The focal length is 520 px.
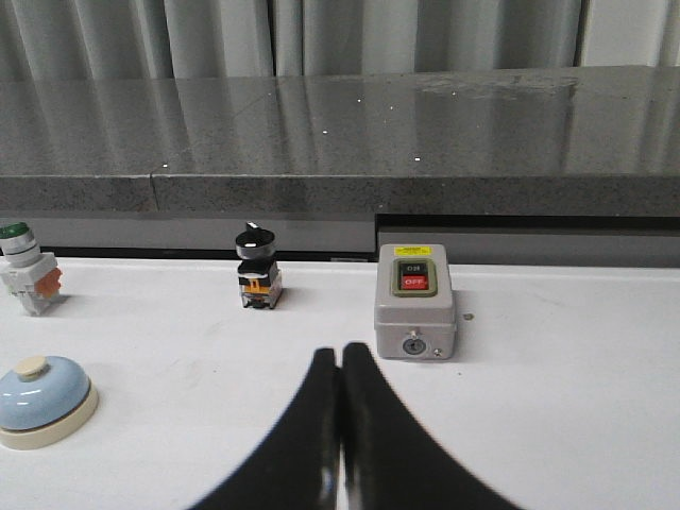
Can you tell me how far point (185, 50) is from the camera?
3.609 ft

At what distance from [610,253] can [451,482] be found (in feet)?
1.65

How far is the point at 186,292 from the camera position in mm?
499

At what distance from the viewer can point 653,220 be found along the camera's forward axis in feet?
1.58

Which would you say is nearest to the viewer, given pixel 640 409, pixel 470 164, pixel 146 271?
pixel 640 409

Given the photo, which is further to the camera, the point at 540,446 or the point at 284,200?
the point at 284,200

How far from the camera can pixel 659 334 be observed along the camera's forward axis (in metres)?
0.41

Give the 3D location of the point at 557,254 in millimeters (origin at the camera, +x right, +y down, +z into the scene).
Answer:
(214, 11, 510)

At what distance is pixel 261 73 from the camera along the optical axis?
3.556 ft

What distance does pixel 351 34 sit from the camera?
1.08 meters

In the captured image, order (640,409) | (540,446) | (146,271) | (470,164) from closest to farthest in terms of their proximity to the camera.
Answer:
(540,446)
(640,409)
(470,164)
(146,271)

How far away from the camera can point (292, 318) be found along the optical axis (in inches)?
17.88

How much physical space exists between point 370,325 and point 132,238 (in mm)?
291

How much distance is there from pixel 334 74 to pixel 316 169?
65.3 cm

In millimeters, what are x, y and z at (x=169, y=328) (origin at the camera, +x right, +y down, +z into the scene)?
(-143, 74, 449)

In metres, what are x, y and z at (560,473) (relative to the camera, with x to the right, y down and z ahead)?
(0.128, 0.132, 0.301)

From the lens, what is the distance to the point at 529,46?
1.04 metres

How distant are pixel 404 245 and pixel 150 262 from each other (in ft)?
0.91

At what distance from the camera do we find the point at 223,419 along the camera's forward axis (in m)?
0.35

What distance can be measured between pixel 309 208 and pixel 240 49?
2.265 feet

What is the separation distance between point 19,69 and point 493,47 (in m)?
1.06

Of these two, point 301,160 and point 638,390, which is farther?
point 301,160

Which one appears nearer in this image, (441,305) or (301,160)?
(441,305)
